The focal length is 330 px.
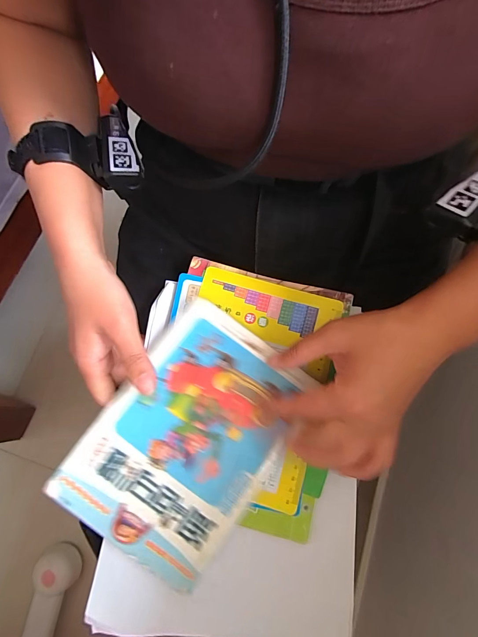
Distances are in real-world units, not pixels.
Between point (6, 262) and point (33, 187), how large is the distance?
40.2 centimetres

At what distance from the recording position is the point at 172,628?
0.285m

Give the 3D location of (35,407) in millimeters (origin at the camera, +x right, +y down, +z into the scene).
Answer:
(-513, 225, 841)

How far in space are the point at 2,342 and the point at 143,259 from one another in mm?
690

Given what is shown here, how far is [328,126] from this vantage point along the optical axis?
0.204 meters

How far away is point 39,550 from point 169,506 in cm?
71.5

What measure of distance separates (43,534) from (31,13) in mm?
944

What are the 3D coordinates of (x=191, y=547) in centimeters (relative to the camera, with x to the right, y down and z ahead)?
(-4.1, 19.5, 28.4)

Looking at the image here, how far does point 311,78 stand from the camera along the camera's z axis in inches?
7.12

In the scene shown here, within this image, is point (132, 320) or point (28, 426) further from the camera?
point (28, 426)

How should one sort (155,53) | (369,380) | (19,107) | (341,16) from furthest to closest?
(19,107), (369,380), (155,53), (341,16)

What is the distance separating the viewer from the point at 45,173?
0.901 ft

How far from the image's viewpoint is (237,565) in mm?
312

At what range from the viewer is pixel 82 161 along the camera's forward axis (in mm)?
296

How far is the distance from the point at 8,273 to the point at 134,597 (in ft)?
1.844

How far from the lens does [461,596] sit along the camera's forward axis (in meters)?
0.433

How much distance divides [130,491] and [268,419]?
133mm

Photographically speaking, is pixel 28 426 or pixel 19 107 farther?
pixel 28 426

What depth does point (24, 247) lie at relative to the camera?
0.623 meters

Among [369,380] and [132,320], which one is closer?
[369,380]

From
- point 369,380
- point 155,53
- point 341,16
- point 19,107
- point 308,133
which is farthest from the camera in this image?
point 19,107

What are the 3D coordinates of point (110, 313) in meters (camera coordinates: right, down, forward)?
(-0.104, -0.004, 0.270)

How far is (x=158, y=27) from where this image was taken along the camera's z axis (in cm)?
18.1
